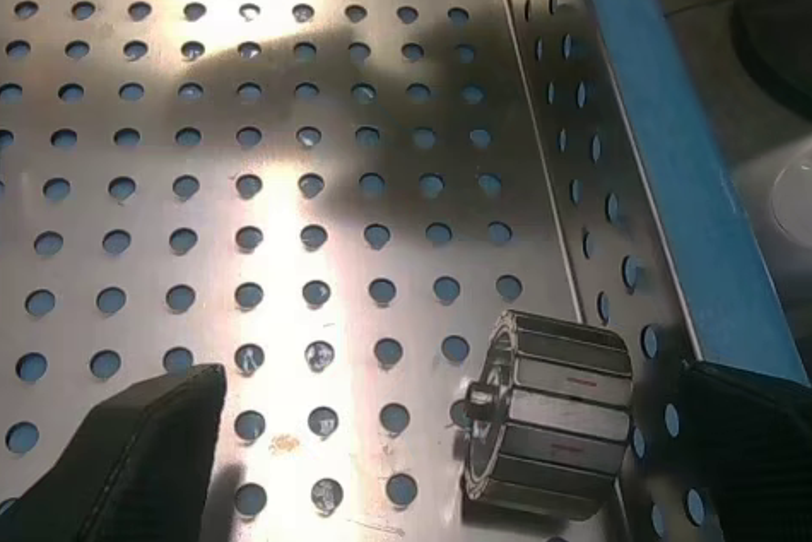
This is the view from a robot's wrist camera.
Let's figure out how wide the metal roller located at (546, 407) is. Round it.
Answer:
3 centimeters
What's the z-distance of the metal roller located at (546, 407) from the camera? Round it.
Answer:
11 centimeters
